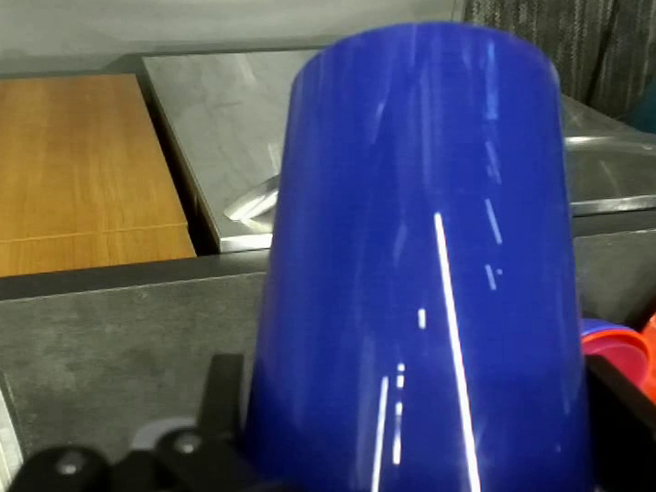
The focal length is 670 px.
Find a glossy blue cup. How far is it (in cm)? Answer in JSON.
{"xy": [418, 415], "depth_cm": 12.1}
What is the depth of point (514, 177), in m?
0.136
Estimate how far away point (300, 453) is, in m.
0.127
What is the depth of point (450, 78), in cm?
13.8
